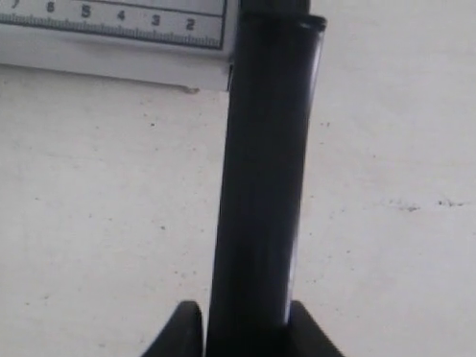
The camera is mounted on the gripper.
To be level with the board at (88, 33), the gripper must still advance fifty-five millimetres.
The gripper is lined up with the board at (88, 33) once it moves forty-five millimetres to the left and seventy-one millimetres up.
